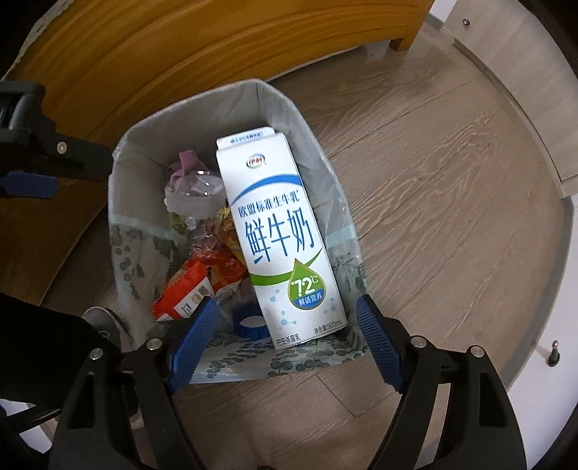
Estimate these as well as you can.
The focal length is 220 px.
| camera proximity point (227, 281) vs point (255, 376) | Point (255, 376) |
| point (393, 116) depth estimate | 36.1cm |
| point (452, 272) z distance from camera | 32.0cm |
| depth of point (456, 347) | 30.5cm |
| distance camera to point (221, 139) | 22.7cm |
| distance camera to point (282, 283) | 18.2cm |
